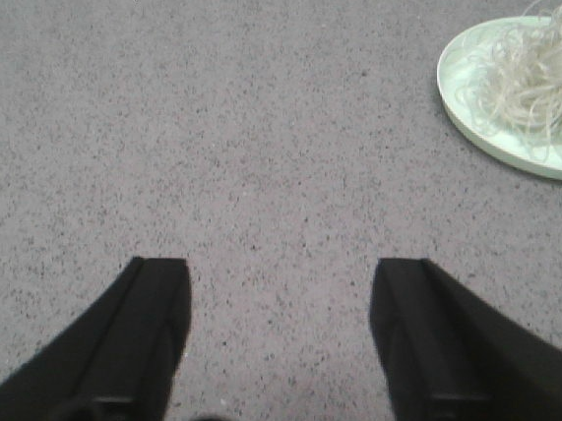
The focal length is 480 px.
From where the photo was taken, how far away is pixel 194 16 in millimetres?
495

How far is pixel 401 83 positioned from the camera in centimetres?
41.2

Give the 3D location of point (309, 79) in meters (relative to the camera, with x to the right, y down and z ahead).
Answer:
(0.025, -0.117, 0.422)

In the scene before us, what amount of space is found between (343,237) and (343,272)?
0.026 meters

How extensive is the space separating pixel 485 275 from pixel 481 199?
0.060 meters

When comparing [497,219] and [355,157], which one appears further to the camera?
[355,157]

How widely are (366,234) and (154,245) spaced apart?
0.465 ft

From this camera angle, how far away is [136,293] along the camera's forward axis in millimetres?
98

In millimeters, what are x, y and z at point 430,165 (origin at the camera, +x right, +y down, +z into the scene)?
(110, -33, 353)

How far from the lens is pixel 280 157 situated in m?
0.367

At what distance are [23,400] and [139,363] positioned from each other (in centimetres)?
1.7

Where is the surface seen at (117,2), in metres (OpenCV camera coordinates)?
(-0.179, -0.228, 0.520)

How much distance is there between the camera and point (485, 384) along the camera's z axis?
3.10 inches

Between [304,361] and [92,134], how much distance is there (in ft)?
0.830

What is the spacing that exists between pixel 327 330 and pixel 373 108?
0.195 meters

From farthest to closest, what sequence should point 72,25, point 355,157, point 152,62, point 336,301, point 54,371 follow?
point 72,25 > point 152,62 > point 355,157 > point 336,301 > point 54,371

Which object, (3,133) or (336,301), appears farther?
(3,133)

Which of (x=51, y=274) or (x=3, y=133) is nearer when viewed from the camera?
(x=51, y=274)

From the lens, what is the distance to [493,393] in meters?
0.077

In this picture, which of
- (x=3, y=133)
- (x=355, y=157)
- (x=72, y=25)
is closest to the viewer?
(x=355, y=157)

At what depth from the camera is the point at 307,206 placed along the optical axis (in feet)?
1.110

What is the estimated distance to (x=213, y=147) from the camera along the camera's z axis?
1.241 ft

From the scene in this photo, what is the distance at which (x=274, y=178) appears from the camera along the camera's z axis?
1.164 ft
